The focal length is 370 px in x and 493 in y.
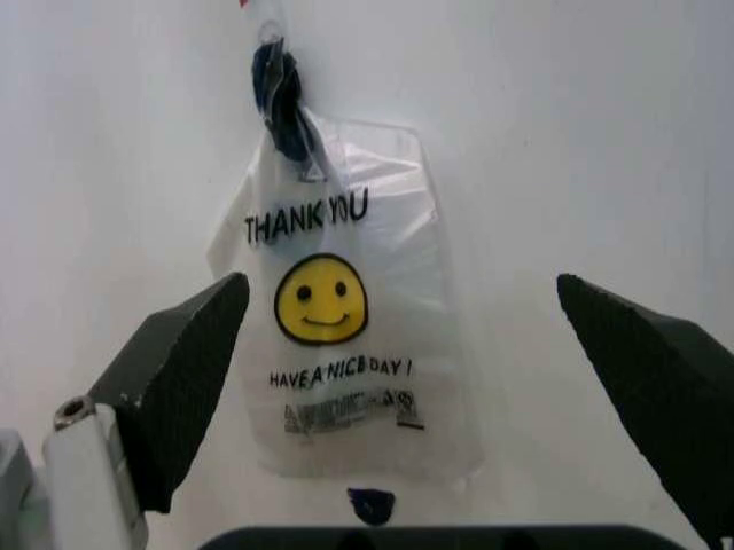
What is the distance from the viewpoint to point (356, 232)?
1.336 feet

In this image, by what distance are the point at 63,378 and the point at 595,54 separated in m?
0.823

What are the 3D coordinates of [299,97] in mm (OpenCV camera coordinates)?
(-70, -146, 410)

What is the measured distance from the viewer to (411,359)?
0.427m

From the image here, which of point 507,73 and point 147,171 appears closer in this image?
point 507,73

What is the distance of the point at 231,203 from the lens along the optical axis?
1.531ft

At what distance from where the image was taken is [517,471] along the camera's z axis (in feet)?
1.459

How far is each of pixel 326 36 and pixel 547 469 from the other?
0.447 metres

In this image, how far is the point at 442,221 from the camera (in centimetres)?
40.5

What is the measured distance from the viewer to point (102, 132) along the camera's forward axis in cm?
50.2

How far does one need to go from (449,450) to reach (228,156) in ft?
1.247

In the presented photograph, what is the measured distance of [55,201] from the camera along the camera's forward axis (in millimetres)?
548

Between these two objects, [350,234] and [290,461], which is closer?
[350,234]

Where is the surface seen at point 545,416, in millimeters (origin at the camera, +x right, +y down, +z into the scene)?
(208, 121, 423)

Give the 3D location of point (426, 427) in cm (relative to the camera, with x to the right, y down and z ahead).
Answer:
(7.5, 13.7, 44.8)

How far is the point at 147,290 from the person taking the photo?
0.536m

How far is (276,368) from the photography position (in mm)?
486

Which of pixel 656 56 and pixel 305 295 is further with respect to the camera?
pixel 305 295

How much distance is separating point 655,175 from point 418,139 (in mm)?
227

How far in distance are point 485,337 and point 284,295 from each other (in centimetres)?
24.2
